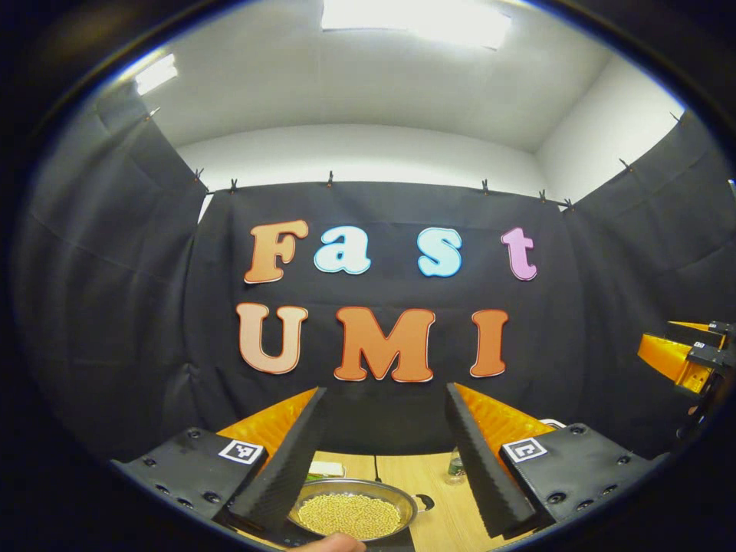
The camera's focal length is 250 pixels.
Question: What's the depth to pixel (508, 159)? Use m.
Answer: Estimated at 2.125 metres.

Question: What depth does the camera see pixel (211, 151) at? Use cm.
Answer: Somewhere near 225.7 centimetres.

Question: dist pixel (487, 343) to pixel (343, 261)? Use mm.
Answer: approx 658 millimetres

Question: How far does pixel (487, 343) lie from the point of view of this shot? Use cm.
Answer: I'd say 78.3 centimetres.

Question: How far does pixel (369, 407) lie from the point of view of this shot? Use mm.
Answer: Pixel (369, 407) sits about 734 millimetres away.

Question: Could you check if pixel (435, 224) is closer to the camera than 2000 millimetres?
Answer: yes

